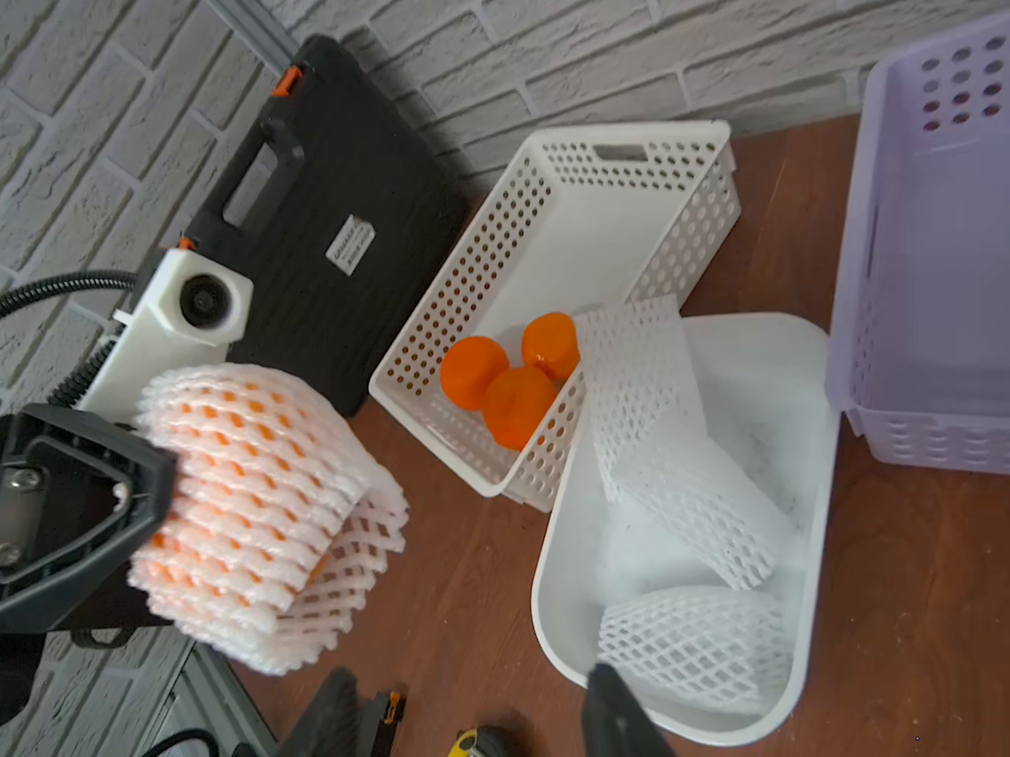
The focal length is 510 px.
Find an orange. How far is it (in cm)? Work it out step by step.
Location: (476, 361)
Edge pixels: (451, 399), (491, 339)
Size in the image = sqrt((491 - 451)^2 + (399 - 339)^2) = 72 px
Physical size: about 7.0 cm
Distance = focal length * physical size / size in the image = 510 * 7.0 / 72 = 49.6 cm
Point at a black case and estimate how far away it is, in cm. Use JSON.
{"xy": [355, 163], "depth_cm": 62.8}
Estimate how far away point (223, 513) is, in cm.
12.9
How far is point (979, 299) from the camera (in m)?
0.310
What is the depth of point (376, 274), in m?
0.678
